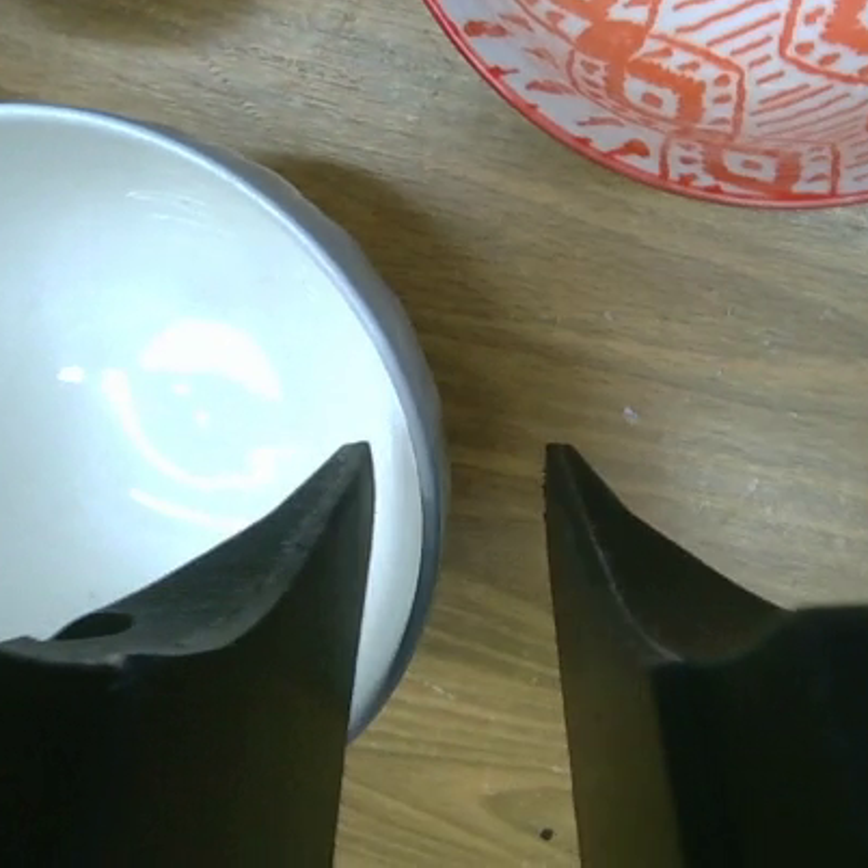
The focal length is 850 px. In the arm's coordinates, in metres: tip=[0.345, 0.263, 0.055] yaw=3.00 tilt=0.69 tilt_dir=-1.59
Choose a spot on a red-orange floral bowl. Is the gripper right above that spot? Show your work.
Red-orange floral bowl: at (748, 16)
Going straight down, the gripper lands at: (456, 466)
Gap right in the picture ≈ 0.050 m
Gap up in the picture ≈ 0.079 m
Picture right, in the arm's axes = (cos(yaw), sin(yaw)) = (cos(3.00), sin(3.00)) = (-0.990, 0.141)
Picture up, in the arm's axes = (-sin(yaw), cos(yaw)) = (-0.141, -0.990)
Move = gap right × picture right + gap up × picture up = 0.050 × (-0.990, 0.141) + 0.079 × (-0.141, -0.990) = (-0.061, -0.071) m
Goal = tip + move = (0.345, 0.263) + (-0.061, -0.071) = (0.284, 0.192) m
Distance to move = √((-0.061)² + (-0.071)²) = 0.094 m
Lined up (within 0.02 m)? 0.094 ≥ 0.02, so no
